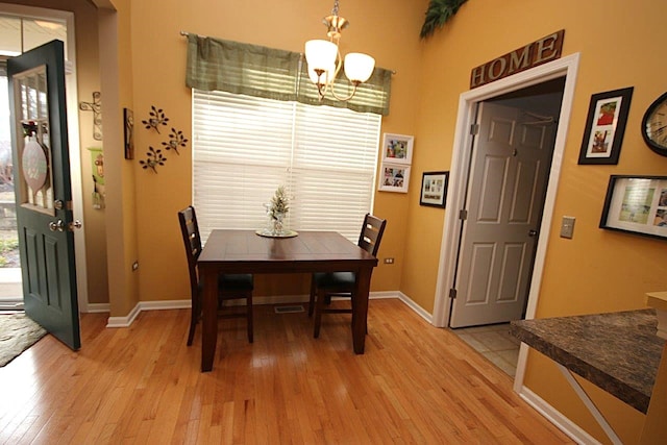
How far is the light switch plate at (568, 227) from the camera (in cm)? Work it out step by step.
Edge pixels: (569, 216), (566, 239)
Real size ≈ 13.7 cm
Size in pixels = √((569 − 566)² + (239 − 216)²) = 23 px
Focal length ≈ 300 px
Distance from the camera = focal length × real size / size in pixels = 300 × 13.7 / 23 = 178.7 cm
